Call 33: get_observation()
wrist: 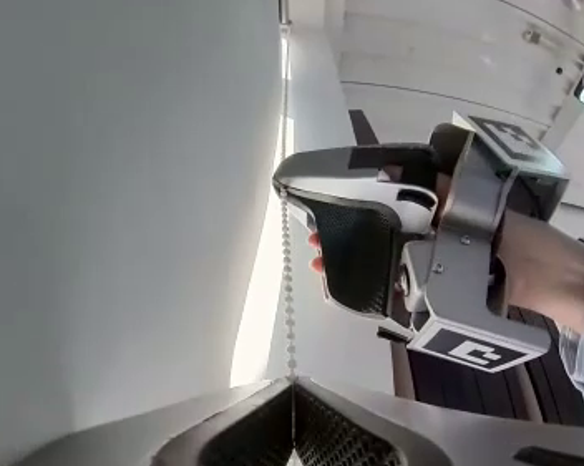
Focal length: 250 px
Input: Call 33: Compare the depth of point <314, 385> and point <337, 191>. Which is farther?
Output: point <337, 191>
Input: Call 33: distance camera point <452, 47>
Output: ~1273 mm
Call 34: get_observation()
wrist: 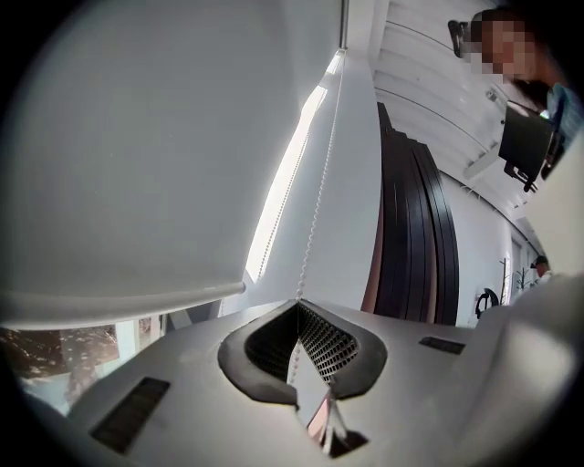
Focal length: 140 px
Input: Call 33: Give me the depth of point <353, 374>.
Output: ~196 mm
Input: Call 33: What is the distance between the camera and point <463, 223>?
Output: ~106 mm
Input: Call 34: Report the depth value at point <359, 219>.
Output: ~236 mm
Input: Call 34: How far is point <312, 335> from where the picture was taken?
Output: ~83 mm
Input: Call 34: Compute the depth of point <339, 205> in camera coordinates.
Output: ~245 mm
